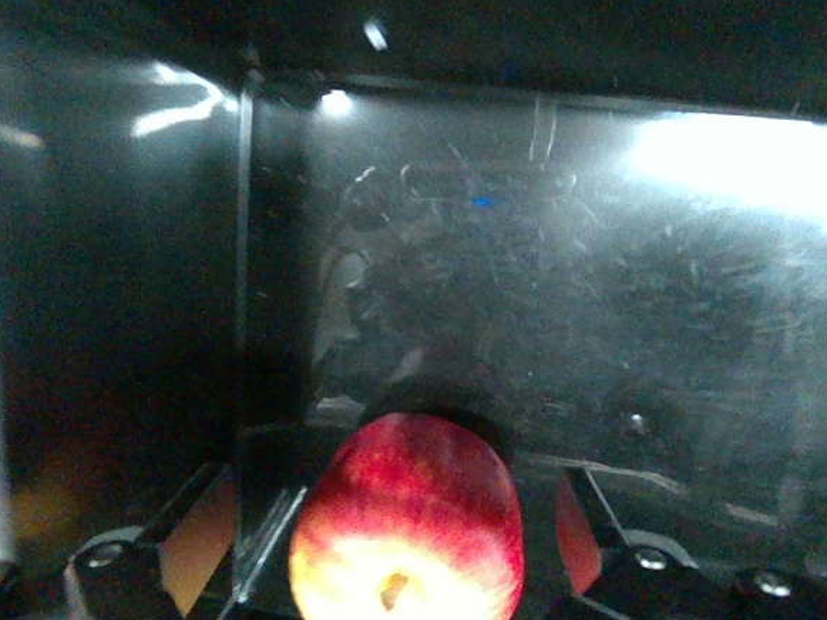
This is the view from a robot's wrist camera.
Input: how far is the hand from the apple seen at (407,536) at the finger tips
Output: 14mm.
